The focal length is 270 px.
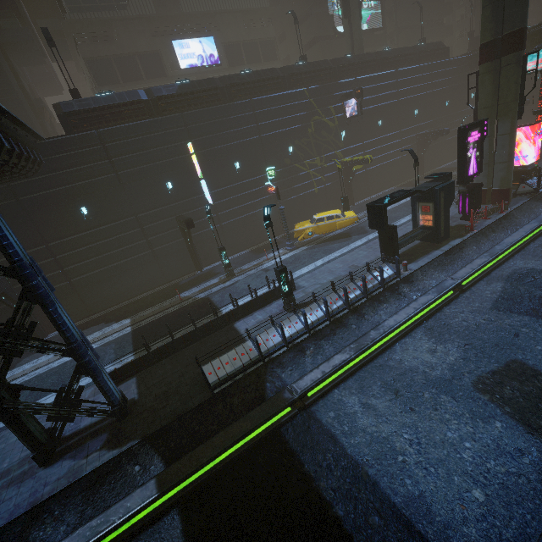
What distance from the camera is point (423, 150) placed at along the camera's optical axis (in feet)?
108

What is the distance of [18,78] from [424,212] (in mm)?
40568

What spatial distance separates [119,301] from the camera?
21.7 m

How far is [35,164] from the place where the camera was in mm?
15648

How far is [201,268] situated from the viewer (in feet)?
77.8

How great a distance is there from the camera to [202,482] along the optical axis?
8.56 meters

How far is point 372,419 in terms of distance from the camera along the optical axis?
9070mm

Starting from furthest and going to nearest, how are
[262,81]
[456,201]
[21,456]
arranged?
[262,81]
[456,201]
[21,456]

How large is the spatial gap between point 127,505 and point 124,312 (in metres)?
13.9

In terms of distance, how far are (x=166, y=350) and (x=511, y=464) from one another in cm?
1301

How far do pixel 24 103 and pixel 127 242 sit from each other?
70.7 feet

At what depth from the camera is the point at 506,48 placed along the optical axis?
52.5ft

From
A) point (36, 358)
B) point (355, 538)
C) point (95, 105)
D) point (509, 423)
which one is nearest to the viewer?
point (355, 538)

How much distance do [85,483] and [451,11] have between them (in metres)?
71.4

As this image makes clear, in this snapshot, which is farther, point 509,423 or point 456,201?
point 456,201

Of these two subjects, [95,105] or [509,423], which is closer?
[509,423]

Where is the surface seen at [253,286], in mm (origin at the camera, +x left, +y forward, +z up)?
(1156, 18047, -1043)

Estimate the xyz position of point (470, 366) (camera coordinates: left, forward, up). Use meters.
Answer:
(-7.28, 9.90, -3.48)

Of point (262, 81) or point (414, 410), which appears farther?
point (262, 81)

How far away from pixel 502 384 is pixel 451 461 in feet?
11.2

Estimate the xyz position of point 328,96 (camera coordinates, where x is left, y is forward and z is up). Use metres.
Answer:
(-5.47, 25.92, 16.65)

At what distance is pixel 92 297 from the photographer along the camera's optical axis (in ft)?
67.9

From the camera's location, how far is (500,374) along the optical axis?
9.32 meters
